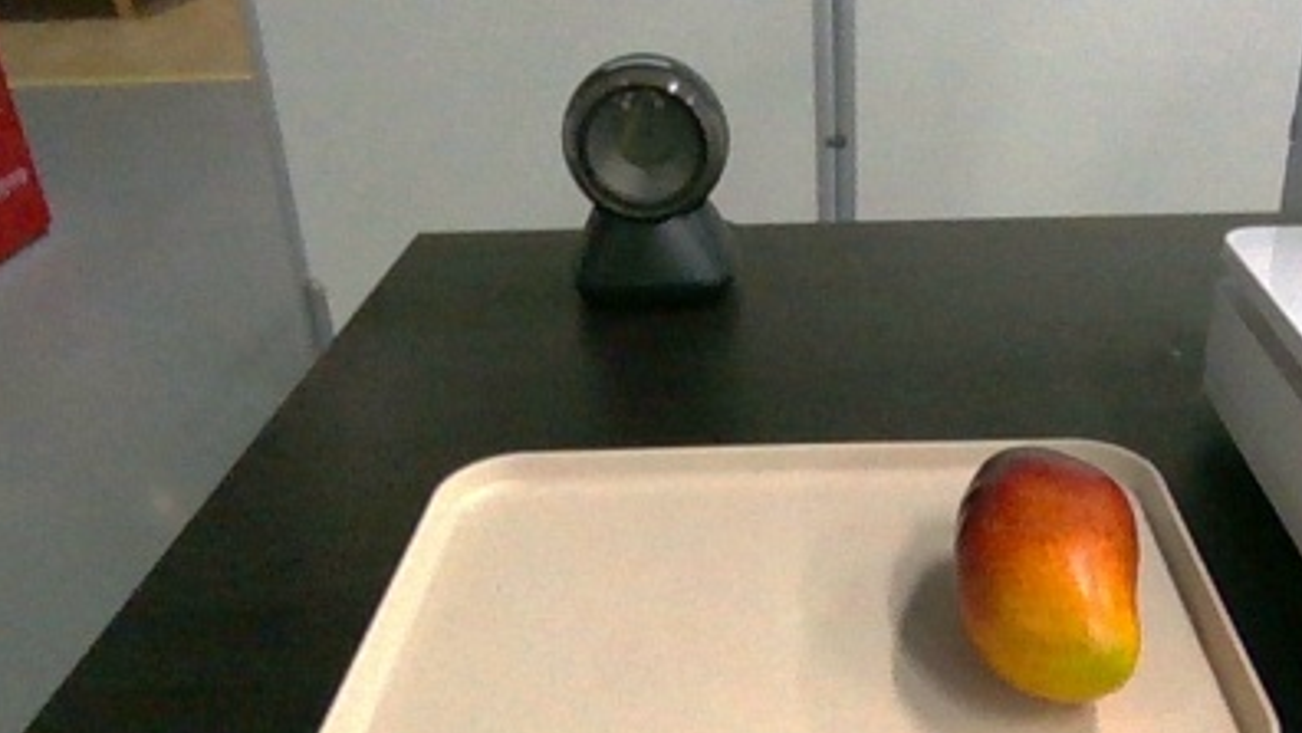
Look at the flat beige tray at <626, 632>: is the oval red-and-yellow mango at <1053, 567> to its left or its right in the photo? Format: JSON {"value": "right"}
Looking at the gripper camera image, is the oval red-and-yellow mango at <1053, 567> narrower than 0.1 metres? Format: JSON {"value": true}
